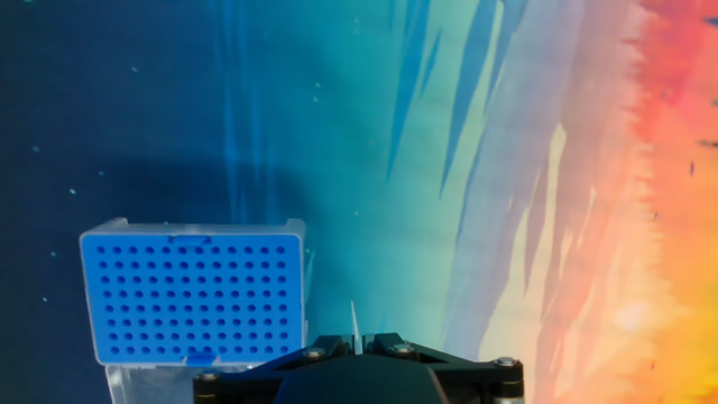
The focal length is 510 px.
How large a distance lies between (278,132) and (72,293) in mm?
171

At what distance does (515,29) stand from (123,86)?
9.05 inches

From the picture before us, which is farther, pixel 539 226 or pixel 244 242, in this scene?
pixel 539 226

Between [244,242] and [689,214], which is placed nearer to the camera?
[244,242]

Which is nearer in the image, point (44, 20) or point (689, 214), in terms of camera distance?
point (44, 20)

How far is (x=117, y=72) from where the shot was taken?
0.30 m

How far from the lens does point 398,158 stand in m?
0.31

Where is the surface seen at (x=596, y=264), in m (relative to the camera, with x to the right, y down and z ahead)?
(0.150, 0.036, 0.327)

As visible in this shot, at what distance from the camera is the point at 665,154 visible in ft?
1.02

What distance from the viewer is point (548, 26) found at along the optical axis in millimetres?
292

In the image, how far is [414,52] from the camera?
0.967 feet

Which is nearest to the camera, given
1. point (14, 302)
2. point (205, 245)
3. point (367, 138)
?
point (205, 245)

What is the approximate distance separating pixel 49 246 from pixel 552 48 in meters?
0.33

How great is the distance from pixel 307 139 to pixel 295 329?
0.372ft

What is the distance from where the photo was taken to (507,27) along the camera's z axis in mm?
292

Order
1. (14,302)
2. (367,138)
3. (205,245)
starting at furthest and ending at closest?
(14,302) > (367,138) > (205,245)

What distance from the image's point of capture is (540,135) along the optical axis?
30.7 centimetres

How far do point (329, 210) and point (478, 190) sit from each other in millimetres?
94

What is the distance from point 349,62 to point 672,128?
19.8cm

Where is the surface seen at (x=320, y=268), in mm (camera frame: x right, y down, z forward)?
(-28, 39, 326)

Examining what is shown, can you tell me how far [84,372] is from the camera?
13.49 inches

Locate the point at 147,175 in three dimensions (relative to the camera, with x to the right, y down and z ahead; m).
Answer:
(-0.132, -0.020, 0.310)

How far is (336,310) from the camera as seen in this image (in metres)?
0.33
